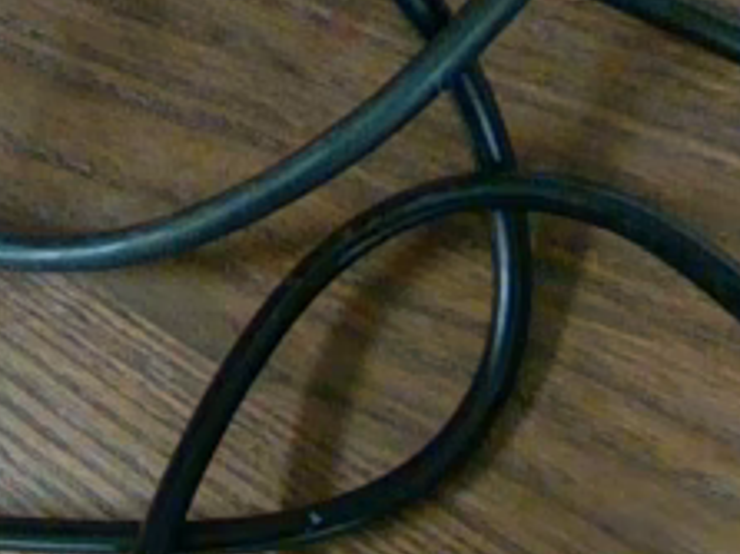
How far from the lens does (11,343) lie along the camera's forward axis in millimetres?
116

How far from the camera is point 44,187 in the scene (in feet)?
0.39

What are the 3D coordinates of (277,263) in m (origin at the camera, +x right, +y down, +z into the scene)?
(-0.010, -0.001, 0.115)

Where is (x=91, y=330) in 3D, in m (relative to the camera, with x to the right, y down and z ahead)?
(-0.030, 0.006, 0.115)

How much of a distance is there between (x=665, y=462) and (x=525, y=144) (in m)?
0.03

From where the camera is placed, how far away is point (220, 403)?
10.8 cm

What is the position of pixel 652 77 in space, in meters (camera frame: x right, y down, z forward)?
(0.026, -0.019, 0.116)

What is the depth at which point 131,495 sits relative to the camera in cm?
11.0

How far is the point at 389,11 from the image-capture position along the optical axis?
12.0 centimetres

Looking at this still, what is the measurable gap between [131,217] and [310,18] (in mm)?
29

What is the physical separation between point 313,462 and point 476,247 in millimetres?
27

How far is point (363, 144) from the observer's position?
99 mm

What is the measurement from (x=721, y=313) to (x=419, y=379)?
0.03m

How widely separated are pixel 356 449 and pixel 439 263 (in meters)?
0.02

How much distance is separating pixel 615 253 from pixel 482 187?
0.047 feet

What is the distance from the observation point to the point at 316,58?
0.12 metres

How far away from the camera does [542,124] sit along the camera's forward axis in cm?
11.6

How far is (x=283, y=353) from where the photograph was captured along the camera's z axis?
0.11 metres
